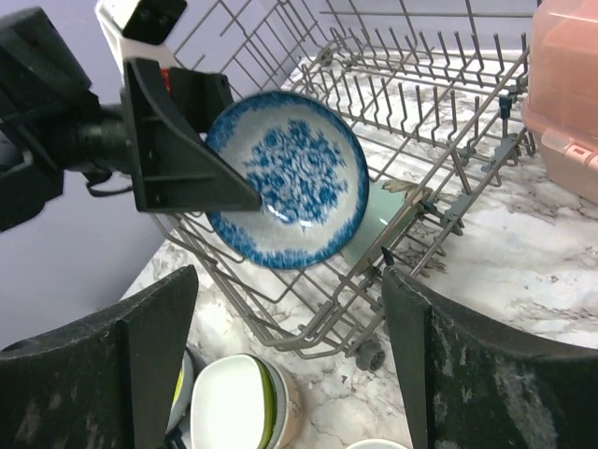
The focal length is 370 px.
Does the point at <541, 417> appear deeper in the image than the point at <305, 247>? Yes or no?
No.
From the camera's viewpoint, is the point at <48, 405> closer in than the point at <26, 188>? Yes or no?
Yes.
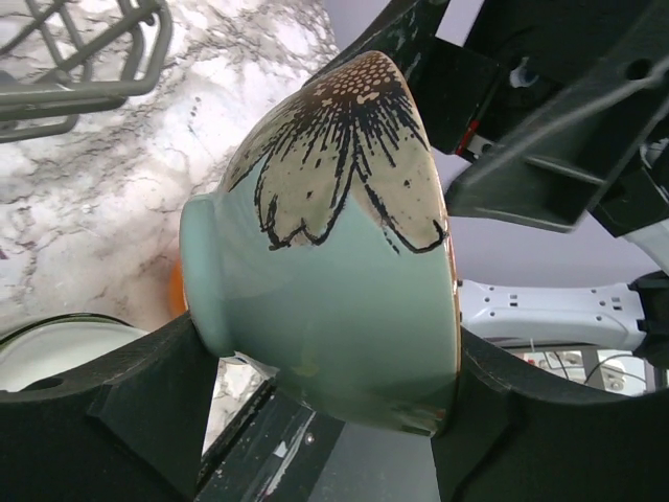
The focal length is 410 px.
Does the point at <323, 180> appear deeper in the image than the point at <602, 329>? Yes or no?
No.
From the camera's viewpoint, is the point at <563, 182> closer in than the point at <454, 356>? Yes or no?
No.
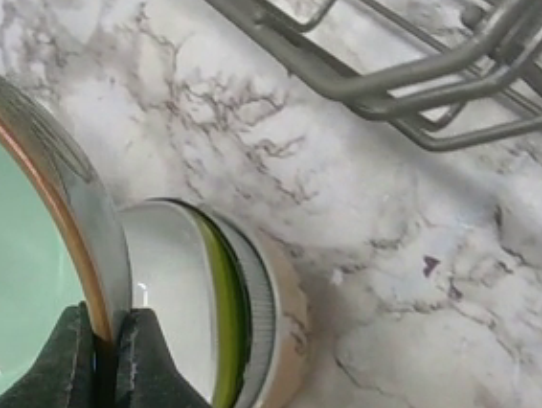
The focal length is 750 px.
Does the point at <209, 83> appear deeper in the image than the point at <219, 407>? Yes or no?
Yes.
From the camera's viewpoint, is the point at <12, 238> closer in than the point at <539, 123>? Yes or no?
Yes.
